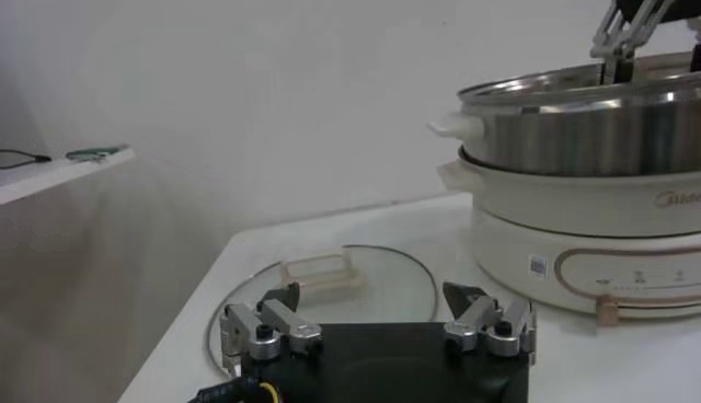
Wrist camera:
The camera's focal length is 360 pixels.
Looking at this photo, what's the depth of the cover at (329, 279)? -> The cover at (329, 279) sits about 44.8 cm away.
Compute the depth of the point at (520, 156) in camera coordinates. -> Somewhere near 33.7 cm.
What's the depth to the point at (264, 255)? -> Close to 62.5 cm.
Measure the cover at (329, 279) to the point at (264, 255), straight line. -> Somewhere around 21.6 cm.
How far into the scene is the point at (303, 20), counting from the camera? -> 64.3 cm or so.
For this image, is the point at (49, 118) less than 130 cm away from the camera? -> Yes
